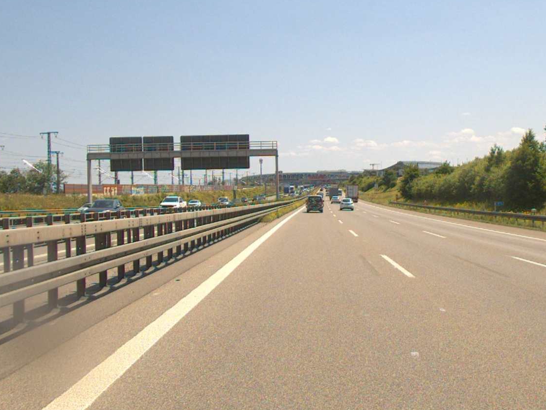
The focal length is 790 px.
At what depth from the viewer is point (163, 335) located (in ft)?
29.7

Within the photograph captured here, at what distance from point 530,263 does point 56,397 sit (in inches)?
616

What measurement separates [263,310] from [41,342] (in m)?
3.47

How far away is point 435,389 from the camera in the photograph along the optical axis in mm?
6422

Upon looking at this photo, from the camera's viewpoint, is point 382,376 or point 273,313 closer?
point 382,376

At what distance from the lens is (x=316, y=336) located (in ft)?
29.2

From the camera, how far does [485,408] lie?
19.0 ft

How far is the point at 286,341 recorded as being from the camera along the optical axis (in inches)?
341

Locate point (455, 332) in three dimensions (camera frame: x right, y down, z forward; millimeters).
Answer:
(2143, 1428, 9160)

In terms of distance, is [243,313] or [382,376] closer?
[382,376]

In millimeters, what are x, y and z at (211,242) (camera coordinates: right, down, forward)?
(-2162, 1266, 28107)

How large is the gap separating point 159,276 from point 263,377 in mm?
9338

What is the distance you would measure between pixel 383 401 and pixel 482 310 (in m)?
5.40

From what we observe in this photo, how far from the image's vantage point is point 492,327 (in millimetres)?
9552

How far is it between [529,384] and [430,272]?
10494 mm

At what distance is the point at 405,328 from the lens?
9576 millimetres

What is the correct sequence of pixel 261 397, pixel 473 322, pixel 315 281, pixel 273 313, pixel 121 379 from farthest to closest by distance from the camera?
pixel 315 281 > pixel 273 313 > pixel 473 322 > pixel 121 379 > pixel 261 397

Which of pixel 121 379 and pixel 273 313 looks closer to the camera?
pixel 121 379

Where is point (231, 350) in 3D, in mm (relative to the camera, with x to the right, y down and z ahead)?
(-423, 1414, 8119)

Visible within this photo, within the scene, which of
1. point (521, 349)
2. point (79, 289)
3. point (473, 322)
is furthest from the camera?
point (79, 289)

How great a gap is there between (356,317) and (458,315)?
4.52 feet

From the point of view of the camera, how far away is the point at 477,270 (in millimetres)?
17392

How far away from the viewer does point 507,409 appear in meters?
5.62
